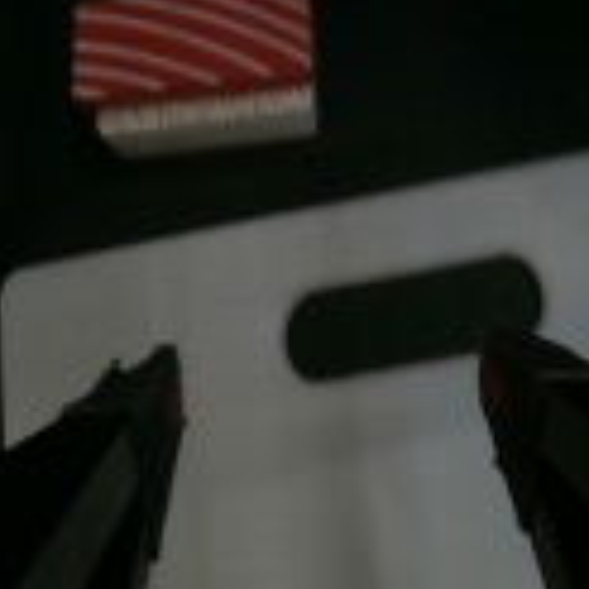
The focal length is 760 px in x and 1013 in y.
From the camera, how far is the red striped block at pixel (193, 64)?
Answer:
245 mm
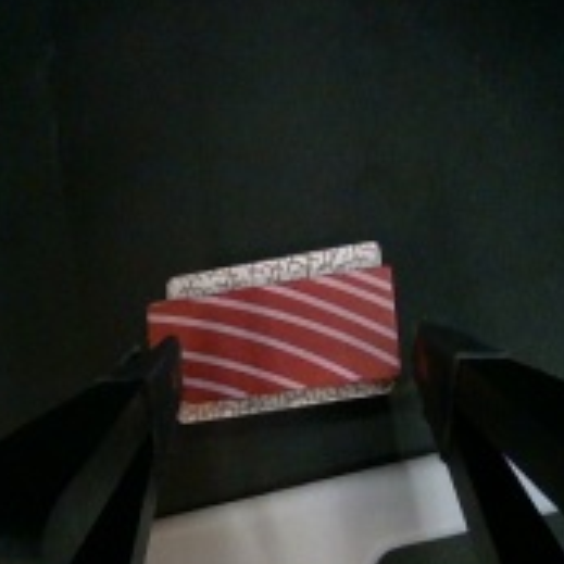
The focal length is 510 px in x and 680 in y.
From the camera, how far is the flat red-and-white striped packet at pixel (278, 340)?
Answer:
165 mm
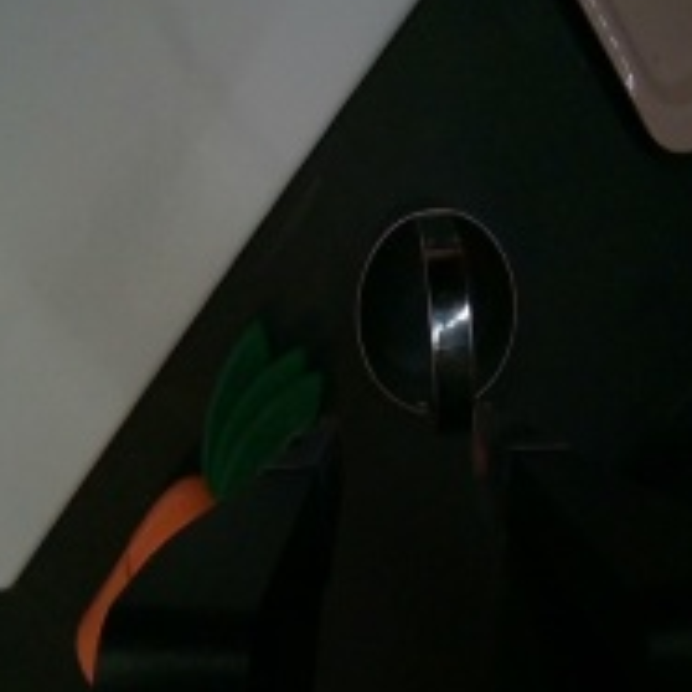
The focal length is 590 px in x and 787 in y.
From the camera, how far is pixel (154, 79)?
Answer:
217 mm
